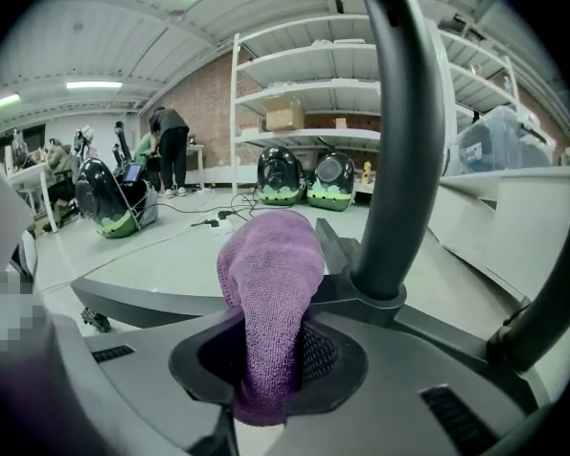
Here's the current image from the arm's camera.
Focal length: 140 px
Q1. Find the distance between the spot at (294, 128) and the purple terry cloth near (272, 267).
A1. Approximately 1.335 meters.

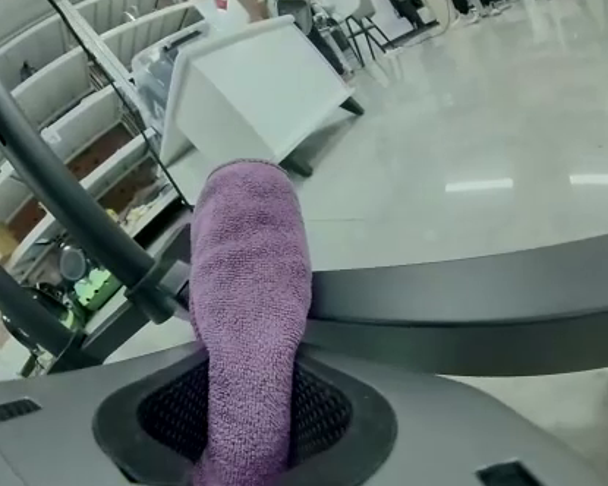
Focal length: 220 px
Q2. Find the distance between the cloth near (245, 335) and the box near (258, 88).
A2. Approximately 0.585 meters.

